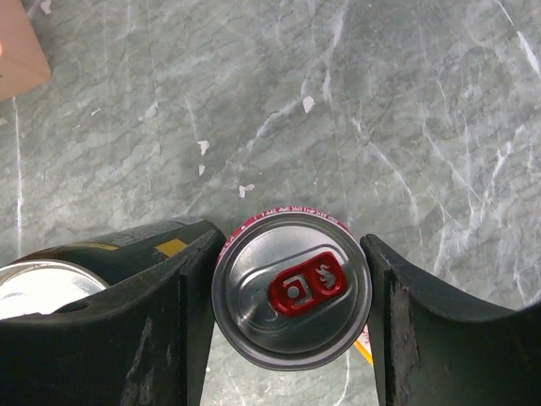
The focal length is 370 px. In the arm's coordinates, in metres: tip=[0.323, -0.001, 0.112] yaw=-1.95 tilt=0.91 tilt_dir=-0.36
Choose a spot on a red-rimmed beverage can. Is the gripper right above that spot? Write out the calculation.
Red-rimmed beverage can: pixel (291, 291)
Going straight down, the gripper lands at: (299, 237)
Error right in the image ≈ -0.001 m
Error up in the image ≈ -0.014 m
Image right, in the arm's axes = (cos(yaw), sin(yaw)) = (cos(-1.95), sin(-1.95)) = (-0.370, -0.929)
Image up, in the arm's axes = (-sin(yaw), cos(yaw)) = (0.929, -0.370)
Move = error right × image right + error up × image up = -0.001 × (-0.370, -0.929) + (-0.014) × (0.929, -0.370) = (-0.013, 0.006) m
New position = tip + move = (0.323, -0.001) + (-0.013, 0.006) = (0.310, 0.005) m
Length of the move = √((-0.013)² + 0.006²) = 0.014 m
Lined up (within 0.02 m)? 0.014 < 0.02, so yes
